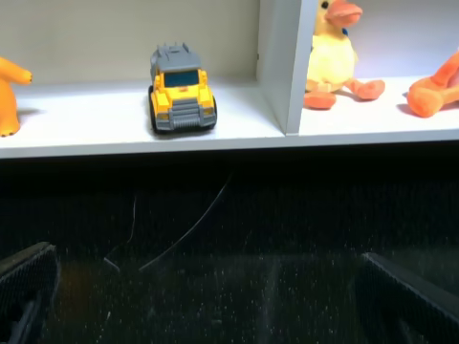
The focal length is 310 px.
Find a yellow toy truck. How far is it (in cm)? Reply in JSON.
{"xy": [182, 99], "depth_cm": 28.1}
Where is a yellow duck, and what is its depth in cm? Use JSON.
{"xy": [333, 60], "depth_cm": 33.6}
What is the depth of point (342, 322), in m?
0.236
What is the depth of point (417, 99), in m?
0.305
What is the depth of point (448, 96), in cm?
30.4
